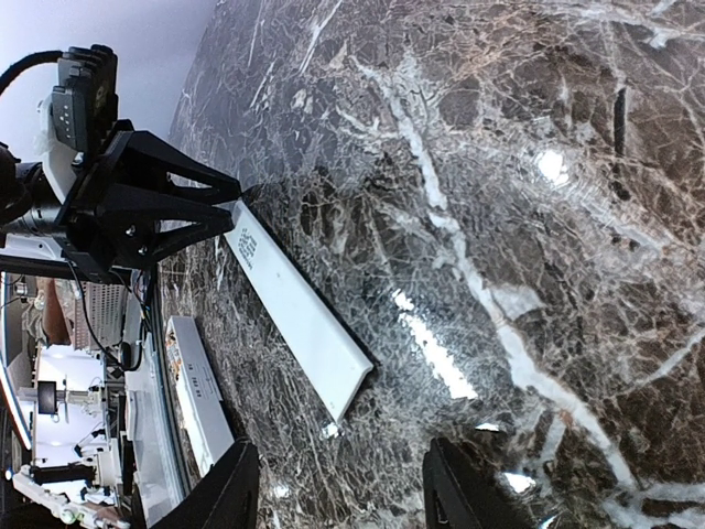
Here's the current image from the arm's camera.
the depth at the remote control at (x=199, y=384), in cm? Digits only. 23.4
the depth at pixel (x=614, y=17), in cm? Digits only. 6.2
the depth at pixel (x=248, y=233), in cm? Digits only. 21.2
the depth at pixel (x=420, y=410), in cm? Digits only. 10.4
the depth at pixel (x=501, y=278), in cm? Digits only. 8.8
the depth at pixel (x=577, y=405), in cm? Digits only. 6.8
